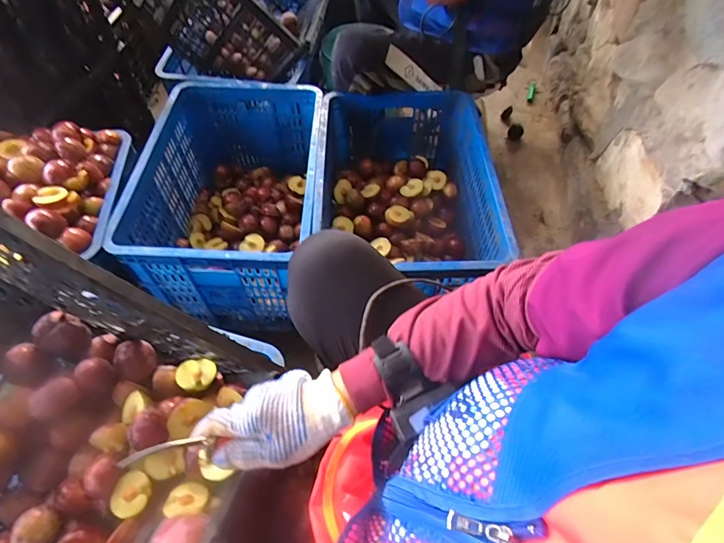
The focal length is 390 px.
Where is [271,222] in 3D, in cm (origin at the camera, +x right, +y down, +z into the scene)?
(-23.4, -12.7, 101.5)

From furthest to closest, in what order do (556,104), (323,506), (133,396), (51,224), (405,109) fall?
(556,104) > (405,109) > (51,224) > (133,396) > (323,506)

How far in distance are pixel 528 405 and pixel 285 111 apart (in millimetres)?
988

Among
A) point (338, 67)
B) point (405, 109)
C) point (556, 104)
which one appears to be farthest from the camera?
point (556, 104)

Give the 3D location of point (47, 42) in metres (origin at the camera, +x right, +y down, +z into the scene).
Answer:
(-0.727, -0.530, 0.908)

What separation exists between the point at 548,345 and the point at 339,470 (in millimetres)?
291

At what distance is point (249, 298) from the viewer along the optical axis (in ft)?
2.755

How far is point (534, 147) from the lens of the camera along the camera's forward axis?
1323mm

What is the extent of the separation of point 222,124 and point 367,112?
0.398 metres

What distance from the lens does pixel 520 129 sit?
136.5 cm

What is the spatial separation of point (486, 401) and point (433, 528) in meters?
0.088

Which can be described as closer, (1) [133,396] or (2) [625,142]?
(1) [133,396]

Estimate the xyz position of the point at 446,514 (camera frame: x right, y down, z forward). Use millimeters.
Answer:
(52, 149, 240)

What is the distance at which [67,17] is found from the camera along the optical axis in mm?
949

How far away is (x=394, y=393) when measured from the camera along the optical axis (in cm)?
38.4

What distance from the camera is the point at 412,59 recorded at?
2.992 feet

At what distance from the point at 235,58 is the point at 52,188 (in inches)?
24.65

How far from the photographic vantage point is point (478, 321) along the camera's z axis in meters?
0.373

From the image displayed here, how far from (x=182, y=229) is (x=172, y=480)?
649 mm

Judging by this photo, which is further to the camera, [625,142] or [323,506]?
[625,142]

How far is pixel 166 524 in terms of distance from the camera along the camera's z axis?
0.308 metres

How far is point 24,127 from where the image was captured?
87.0 cm
